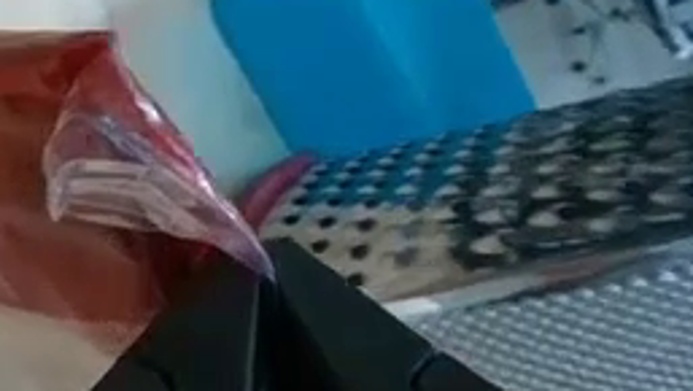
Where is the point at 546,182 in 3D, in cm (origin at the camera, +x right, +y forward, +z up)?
(6.2, 29.6, 0.5)

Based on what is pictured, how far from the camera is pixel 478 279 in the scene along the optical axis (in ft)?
0.908

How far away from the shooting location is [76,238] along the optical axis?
0.111 meters

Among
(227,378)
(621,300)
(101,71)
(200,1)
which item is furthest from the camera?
(200,1)

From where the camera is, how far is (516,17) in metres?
4.229

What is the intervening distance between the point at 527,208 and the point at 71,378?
0.188 meters

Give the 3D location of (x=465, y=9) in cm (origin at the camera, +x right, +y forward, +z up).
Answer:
(7.2, 56.1, 11.6)

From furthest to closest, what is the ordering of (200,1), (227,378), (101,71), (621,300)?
1. (200,1)
2. (621,300)
3. (101,71)
4. (227,378)

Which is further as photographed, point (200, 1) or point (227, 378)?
point (200, 1)

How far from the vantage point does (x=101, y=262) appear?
0.364 feet

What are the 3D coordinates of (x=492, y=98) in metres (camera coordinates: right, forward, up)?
(0.091, 0.590, 0.063)

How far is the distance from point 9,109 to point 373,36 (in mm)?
301

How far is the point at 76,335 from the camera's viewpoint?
0.396 ft

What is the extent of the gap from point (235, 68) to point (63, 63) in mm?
324

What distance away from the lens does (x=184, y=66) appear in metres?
0.383

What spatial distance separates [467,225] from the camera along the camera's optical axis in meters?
0.292

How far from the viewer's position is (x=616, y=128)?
1.005 ft

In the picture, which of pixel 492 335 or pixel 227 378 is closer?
pixel 227 378

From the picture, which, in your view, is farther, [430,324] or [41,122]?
[430,324]

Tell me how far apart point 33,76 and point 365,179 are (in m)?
0.246

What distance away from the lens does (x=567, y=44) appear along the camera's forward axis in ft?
15.677

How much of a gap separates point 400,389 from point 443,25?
0.517m
